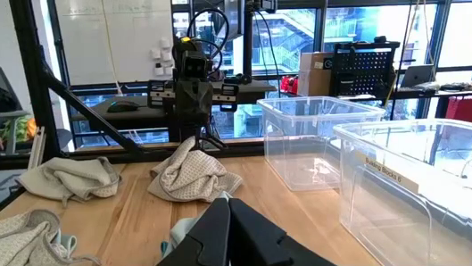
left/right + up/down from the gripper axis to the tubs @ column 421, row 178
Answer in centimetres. 18.8 right; 5.0 down
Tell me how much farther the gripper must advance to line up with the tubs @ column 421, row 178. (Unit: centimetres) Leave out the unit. 14.4
